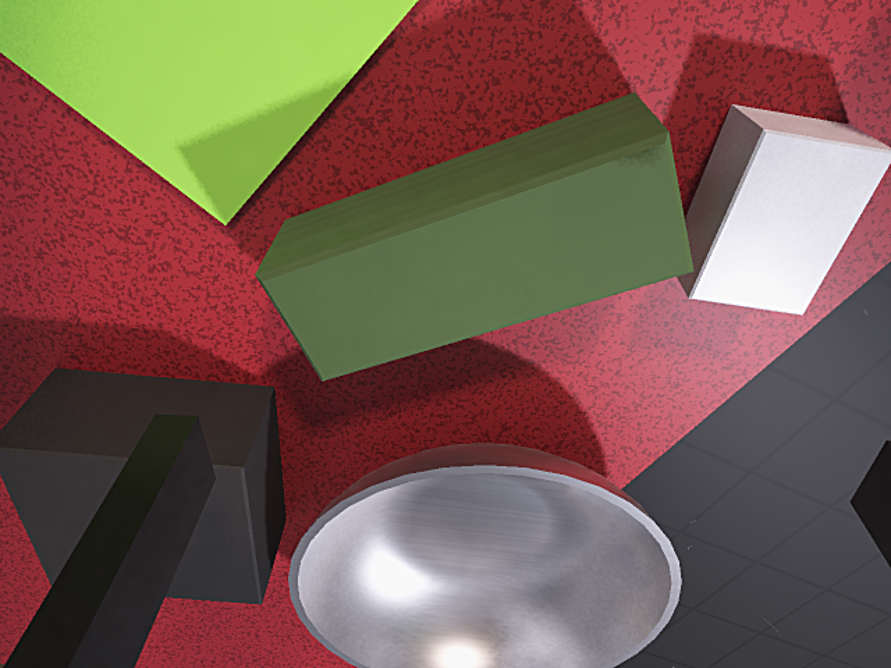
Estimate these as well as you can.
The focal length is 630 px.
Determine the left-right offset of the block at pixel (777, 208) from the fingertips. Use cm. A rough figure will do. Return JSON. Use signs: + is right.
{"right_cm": 6}
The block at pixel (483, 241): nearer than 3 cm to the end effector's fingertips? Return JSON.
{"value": false}
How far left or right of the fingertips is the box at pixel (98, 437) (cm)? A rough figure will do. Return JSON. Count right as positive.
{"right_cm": -11}
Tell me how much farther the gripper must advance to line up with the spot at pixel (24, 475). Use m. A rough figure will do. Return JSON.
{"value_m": 0.04}
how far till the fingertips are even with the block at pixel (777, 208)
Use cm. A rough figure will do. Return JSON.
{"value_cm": 6}
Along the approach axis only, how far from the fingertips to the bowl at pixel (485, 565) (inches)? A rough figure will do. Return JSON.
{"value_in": 3}
